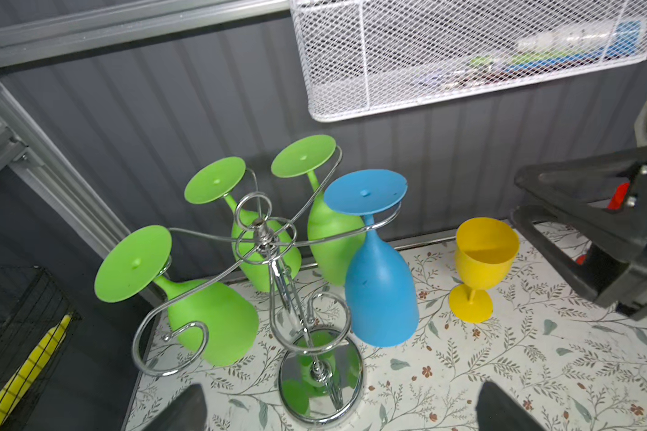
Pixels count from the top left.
left/right distance from the fingertips to the rack at column 264, row 236
Measure in inches.
2.6 inches to the left
Along the gripper's axis, how far is the rack at column 264, row 236 ahead of the jaws, in inches?
7.3 inches
